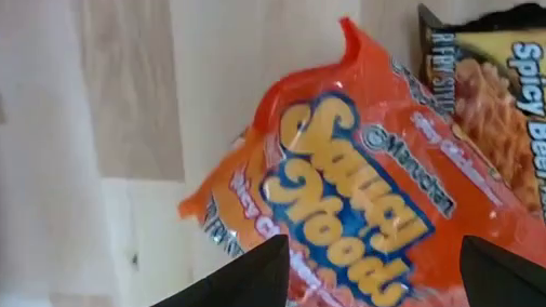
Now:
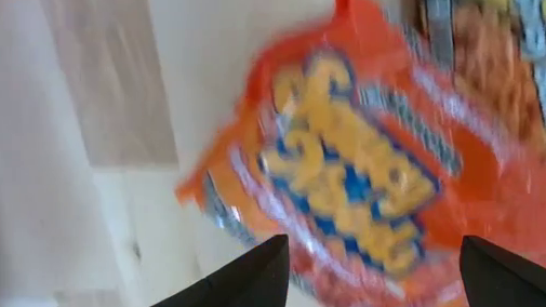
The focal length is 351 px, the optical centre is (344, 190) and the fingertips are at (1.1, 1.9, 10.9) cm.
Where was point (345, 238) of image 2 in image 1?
[336, 269]
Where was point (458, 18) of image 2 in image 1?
[461, 71]
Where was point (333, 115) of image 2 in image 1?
[335, 151]
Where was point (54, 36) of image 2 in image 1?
[82, 51]
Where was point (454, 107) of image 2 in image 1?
[451, 155]
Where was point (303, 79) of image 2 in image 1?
[309, 115]
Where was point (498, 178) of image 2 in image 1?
[489, 225]
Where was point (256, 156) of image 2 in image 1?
[259, 182]
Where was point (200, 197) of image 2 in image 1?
[201, 215]
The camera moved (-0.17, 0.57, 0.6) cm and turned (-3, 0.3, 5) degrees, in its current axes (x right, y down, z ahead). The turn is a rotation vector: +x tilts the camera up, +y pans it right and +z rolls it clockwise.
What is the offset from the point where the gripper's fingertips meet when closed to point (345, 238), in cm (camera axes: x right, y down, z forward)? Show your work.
Same point in image 1: (336, 269)
Lens distortion: small
Without the rotation = (336, 269) rotated by (3, -0.3, -5) degrees = (340, 250)
Shift in y = 250 - 238 = 12 px
Pixels from centre = 250 - 190 = 60 px
Depth = (focal length × move down - pixels from centre × move ahead) / shift = (351 × 0.57 - 60 × 0.6) / 12 = (200.07 - 36) / 12 = 164.07 / 12 = 13.7 cm
Right of the camera = (x - centre x) × depth / focal length = (345 - 344) × 13.7 / 351 = 0.0 cm
Down from the camera = (y - centre y) × depth / focal length = (238 - 190) × 13.7 / 351 = 1.9 cm
From the fingertips = (right, down, depth) - fingertips = (0.0, 1.9, 13.7) - (1.1, 1.9, 10.9) = (-1.1, 0.0, 2.8) cm
Would the fingertips close on that exact spot? no
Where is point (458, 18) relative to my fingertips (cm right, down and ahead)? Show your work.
Same point in image 1: (461, 71)
Lens distortion: small
Without the rotation = (461, 71) rotated by (3, -0.3, -5) degrees = (449, 40)
Shift in y = 40 - 18 = 22 px
Pixels from centre = 40 - 190 = -150 px
Depth = (focal length × move down - pixels from centre × move ahead) / shift = (351 × 0.57 - (-150) × 0.6) / 22 = (200.07 - (-90)) / 22 = 290.07 / 22 = 13.2 cm
Right of the camera = (x - centre x) × depth / focal length = (458 - 344) × 13.2 / 351 = 4.3 cm
Down from the camera = (y - centre y) × depth / focal length = (18 - 190) × 13.2 / 351 = -6.5 cm
From the fingertips = (right, down, depth) - fingertips = (4.3, -6.5, 13.2) - (1.1, 1.9, 10.9) = (3.2, -8.4, 2.3) cm
Would the fingertips close on that exact spot? no
